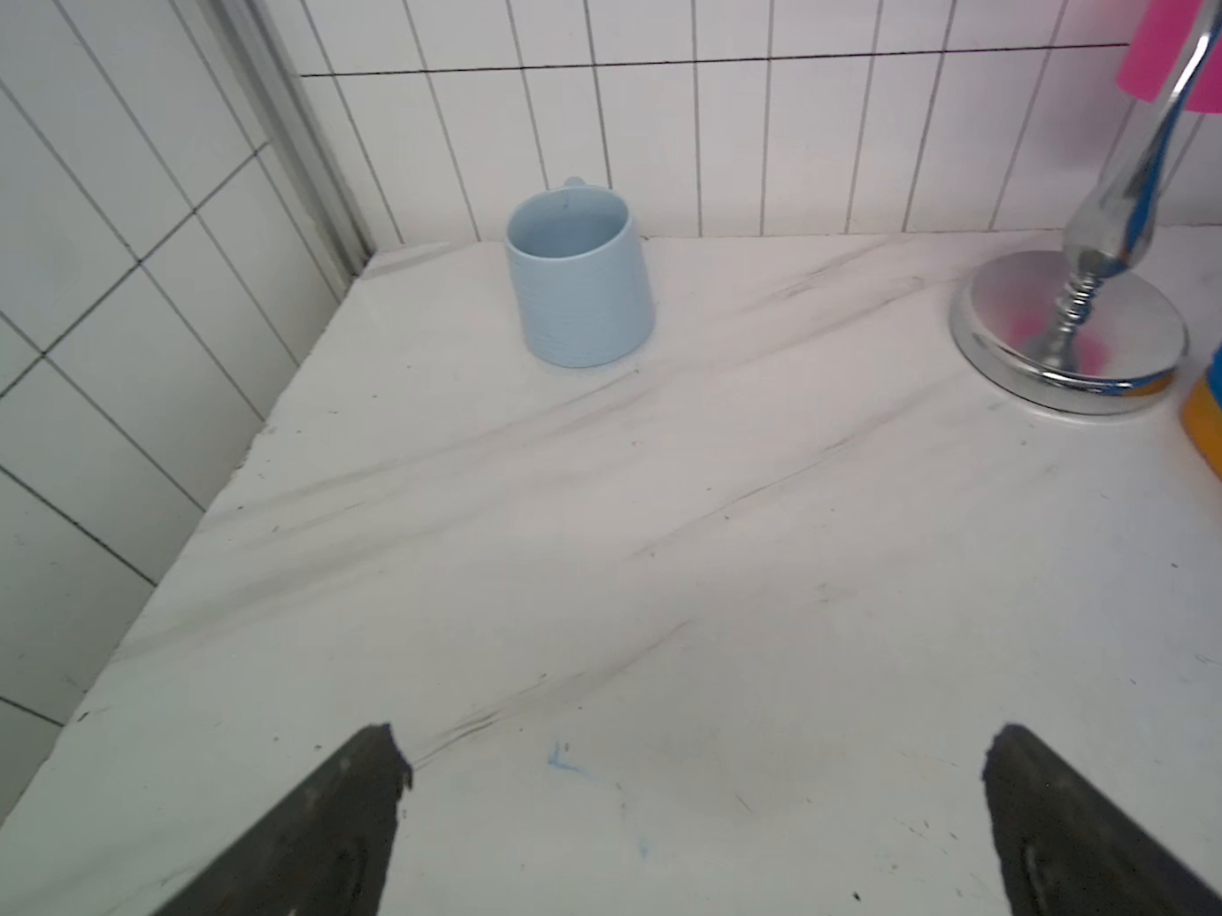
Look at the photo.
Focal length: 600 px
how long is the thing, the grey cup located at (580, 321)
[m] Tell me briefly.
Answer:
About 0.127 m, I think.
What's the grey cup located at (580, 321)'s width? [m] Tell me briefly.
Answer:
Probably around 0.090 m.
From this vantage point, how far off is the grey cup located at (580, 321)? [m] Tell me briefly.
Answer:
That's 0.407 m.
